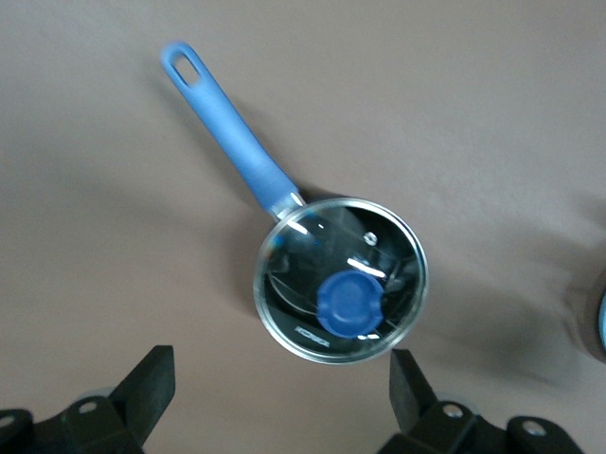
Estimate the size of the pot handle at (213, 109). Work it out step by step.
True size ~ 17.2 cm
Opposite edges: (166, 46), (289, 211)
Apparent size = sqrt((289 - 166)**2 + (211 - 46)**2) = 206 px
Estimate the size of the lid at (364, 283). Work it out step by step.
True size ~ 17.0 cm
Opposite edges: (256, 270), (426, 291)
Apparent size = sqrt((426 - 256)**2 + (291 - 270)**2) = 171 px
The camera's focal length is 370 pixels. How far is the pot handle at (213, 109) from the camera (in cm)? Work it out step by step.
Depth = focal length * true size / apparent size = 370 * 17.2 / 206 = 30.9 cm
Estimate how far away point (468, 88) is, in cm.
41.2
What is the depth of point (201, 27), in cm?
37.9
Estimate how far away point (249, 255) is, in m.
0.434
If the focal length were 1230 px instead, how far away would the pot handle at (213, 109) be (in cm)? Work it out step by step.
Depth = focal length * true size / apparent size = 1230 * 17.2 / 206 = 102.7 cm
